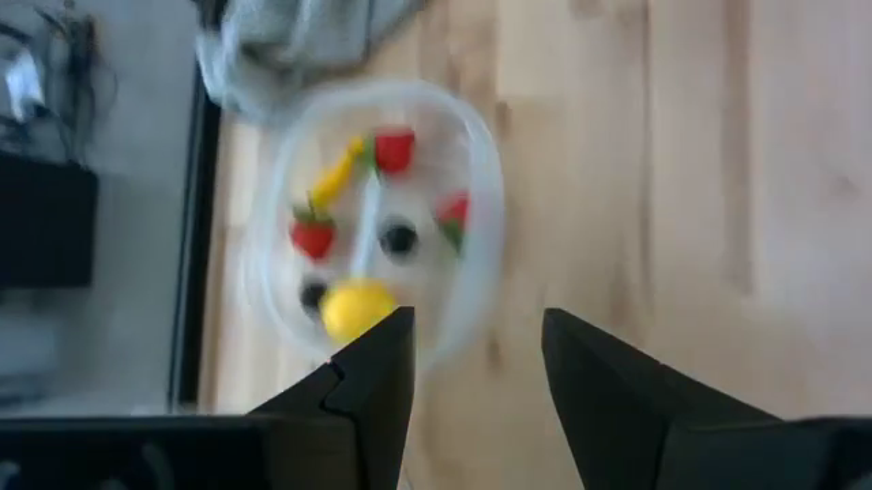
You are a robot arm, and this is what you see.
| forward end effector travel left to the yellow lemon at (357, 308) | 16.1 centimeters |
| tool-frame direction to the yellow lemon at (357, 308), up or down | down |
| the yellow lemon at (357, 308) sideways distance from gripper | left by 6.4 centimeters |
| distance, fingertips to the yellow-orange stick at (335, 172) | 24.2 centimeters |
